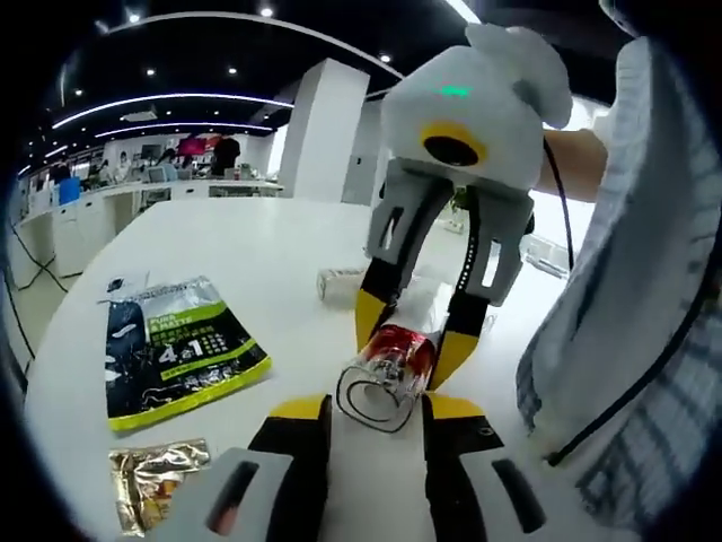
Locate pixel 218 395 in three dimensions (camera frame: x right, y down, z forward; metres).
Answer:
(-0.086, 0.062, 0.104)

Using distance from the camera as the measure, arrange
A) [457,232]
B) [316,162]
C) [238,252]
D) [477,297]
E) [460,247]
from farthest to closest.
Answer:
[316,162] → [457,232] → [460,247] → [238,252] → [477,297]

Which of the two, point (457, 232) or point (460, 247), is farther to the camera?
point (457, 232)

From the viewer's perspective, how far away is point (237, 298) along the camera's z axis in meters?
0.197

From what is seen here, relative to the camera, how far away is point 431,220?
0.467 ft

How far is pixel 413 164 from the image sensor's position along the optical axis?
125 mm

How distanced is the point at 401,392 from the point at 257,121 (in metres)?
5.915

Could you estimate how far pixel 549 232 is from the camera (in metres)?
1.713

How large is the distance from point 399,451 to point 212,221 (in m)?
0.537

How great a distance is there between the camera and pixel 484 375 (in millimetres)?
173

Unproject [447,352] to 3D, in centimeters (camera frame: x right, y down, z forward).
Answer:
(4.6, 4.1, 13.4)

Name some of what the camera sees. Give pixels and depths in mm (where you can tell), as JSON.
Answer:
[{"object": "bottle", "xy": [389, 367], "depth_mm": 110}, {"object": "small white box", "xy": [339, 280], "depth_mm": 225}, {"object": "white table", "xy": [260, 243], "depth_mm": 351}, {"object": "gold foil packet", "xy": [158, 480]}]

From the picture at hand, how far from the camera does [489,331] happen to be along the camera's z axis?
0.240 meters

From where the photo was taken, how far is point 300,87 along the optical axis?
2176mm

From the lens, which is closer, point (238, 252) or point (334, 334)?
point (334, 334)

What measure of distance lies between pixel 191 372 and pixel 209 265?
0.176m

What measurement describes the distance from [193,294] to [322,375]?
14.6 centimetres

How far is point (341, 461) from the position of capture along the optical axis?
0.093 meters
